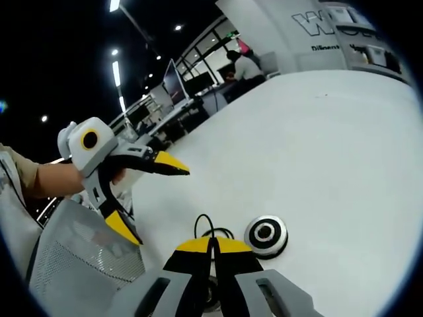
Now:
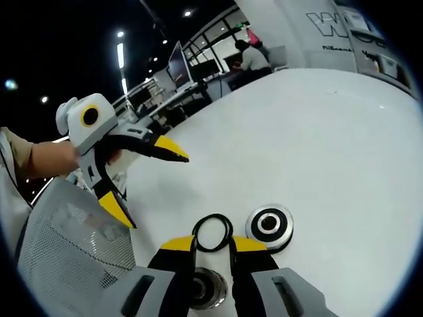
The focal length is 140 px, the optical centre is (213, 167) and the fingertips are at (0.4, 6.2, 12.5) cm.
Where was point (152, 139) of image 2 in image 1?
[152, 156]
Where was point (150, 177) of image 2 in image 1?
[154, 194]
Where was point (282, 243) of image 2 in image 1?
[277, 249]
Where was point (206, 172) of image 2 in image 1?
[206, 186]
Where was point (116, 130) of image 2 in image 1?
[117, 150]
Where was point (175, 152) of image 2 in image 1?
[175, 166]
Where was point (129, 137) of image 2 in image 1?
[130, 156]
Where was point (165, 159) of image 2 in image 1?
[167, 174]
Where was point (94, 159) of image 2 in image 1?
[98, 180]
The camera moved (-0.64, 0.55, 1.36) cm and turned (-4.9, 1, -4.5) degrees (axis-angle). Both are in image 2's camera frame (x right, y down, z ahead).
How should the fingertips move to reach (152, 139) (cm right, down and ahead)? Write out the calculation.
In image 1: (152, 156)
Lens distortion: small
Corrected for the turn = (152, 156) rotated by (4.9, -1, 4.5) degrees = (150, 139)
Shift in x = 150 - 152 = -2 px, too small to triangulate
Depth ≈ 16.9 cm
Right of the camera ≈ -8.0 cm
Down from the camera ≈ -3.6 cm
Offset = (right, down, depth) - fingertips = (-8.0, -3.6, 16.9) - (0.4, 6.2, 12.5) = (-8.4, -9.8, 4.4) cm
Between the fingers? no
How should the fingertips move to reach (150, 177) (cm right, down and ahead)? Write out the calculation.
In image 1: (154, 194)
Lens distortion: small
Corrected for the turn = (154, 194) rotated by (4.9, -1, 4.5) degrees = (150, 177)
Shift in x = 150 - 150 = 0 px, too small to triangulate
Depth ≈ 30.5 cm
Right of the camera ≈ -14.8 cm
Down from the camera ≈ 2.4 cm
Offset = (right, down, depth) - fingertips = (-14.8, 2.4, 30.5) - (0.4, 6.2, 12.5) = (-15.2, -3.8, 18.0) cm
Between the fingers? no
